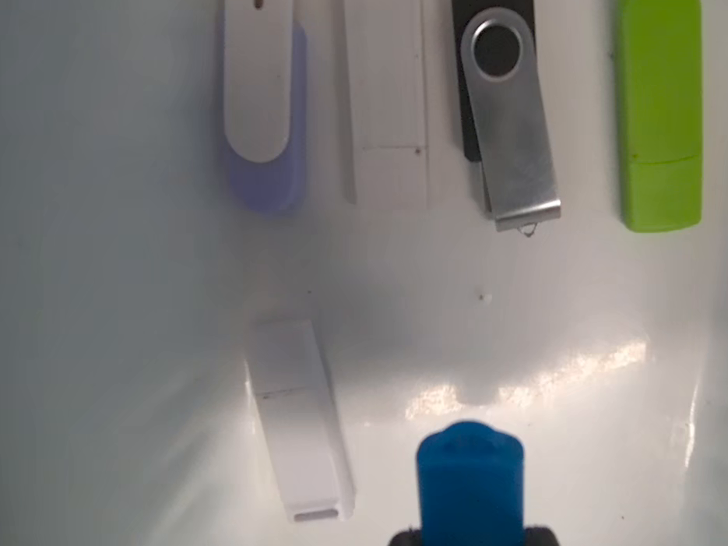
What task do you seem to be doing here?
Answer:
Picking up or placing USB sticks
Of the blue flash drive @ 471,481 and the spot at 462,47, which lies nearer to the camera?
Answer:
The blue flash drive @ 471,481
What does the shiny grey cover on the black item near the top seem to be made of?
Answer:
It seems to be made of metal.
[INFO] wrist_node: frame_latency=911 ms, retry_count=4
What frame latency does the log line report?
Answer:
The log line reports a frame latency of 911 ms.
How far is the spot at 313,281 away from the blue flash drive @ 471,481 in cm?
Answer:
7.9 centimetres
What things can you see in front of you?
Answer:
Several USB sticks, gripper tips, pale shiny surface
